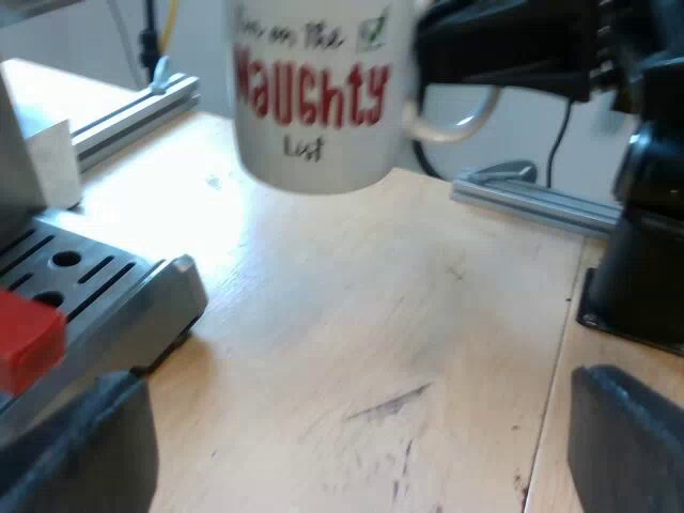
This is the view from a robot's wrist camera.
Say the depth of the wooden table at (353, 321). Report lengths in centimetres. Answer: 48.1 cm
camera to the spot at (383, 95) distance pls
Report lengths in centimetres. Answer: 26.6 cm
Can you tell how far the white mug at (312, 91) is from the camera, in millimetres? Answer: 254 mm
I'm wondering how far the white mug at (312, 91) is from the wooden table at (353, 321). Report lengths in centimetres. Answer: 25.1 cm
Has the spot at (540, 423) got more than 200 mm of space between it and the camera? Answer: yes
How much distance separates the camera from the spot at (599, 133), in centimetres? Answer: 141.0 cm
